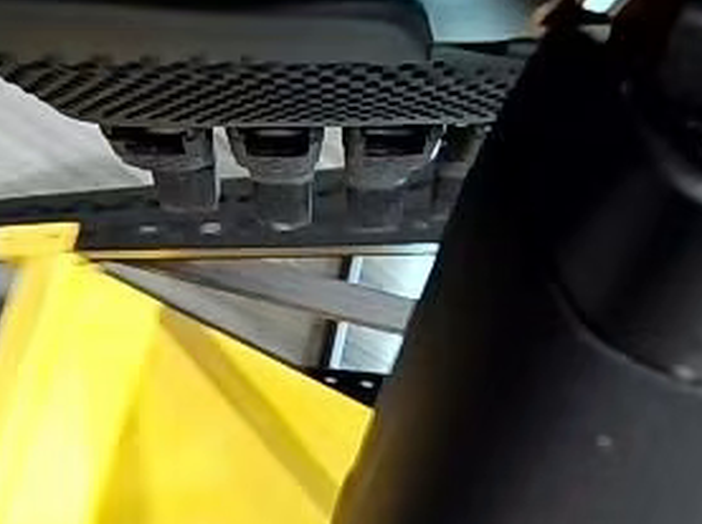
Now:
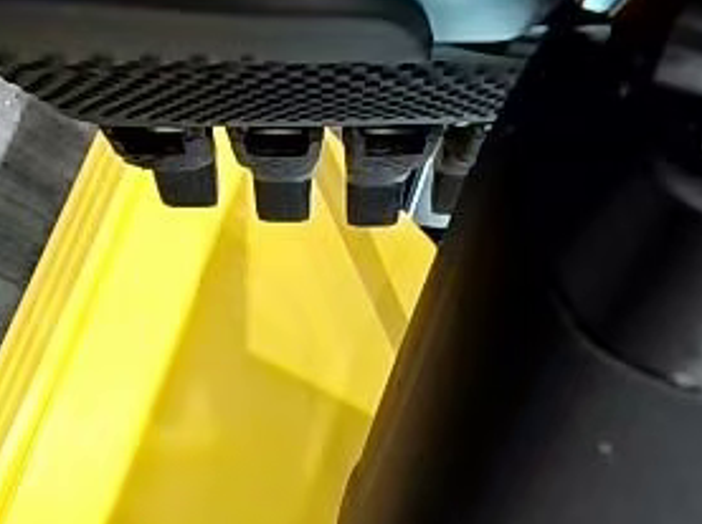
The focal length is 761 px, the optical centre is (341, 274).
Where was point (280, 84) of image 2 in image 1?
on the gripper
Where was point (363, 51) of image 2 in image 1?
on the gripper
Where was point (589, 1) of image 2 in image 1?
on the gripper
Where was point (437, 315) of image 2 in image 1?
on the gripper
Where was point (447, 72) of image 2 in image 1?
on the gripper
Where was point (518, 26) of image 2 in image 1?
on the gripper
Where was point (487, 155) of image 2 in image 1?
on the gripper
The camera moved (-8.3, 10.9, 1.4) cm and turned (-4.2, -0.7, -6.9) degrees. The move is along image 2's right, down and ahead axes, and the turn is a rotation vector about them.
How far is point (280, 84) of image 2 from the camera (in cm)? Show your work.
Same point in image 1: it moves with the camera, so can't triangulate
Depth by eye ≈ 8.3 cm
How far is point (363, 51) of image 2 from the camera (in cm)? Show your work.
Same point in image 1: it moves with the camera, so can't triangulate
Depth by eye ≈ 6.5 cm
